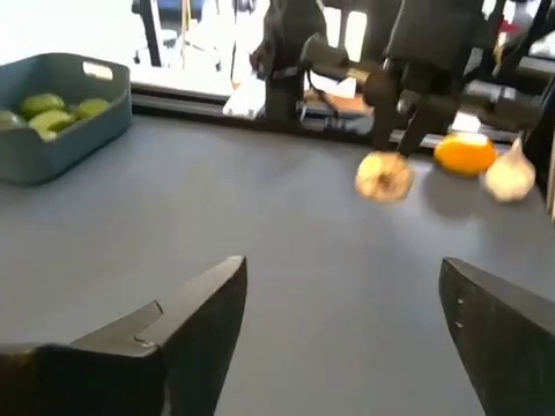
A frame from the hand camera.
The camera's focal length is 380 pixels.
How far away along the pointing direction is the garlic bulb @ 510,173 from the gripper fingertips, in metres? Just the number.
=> 0.339
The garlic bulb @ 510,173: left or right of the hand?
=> right
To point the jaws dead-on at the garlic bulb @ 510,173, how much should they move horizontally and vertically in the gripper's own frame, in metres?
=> right: 0.228, then down: 0.053
